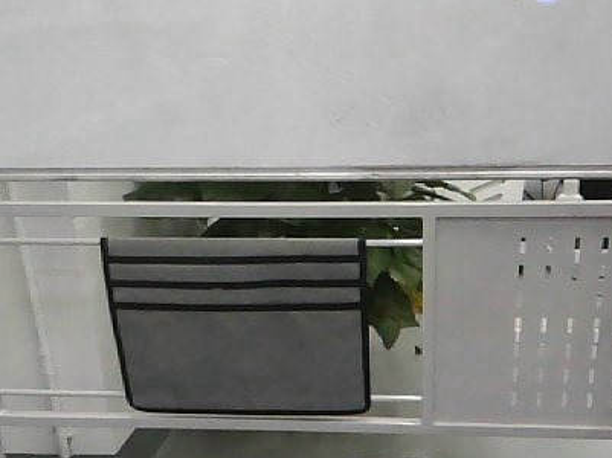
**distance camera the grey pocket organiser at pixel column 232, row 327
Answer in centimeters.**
Its depth is about 116.9 cm.

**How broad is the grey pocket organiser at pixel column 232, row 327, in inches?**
Around 15.7 in across.

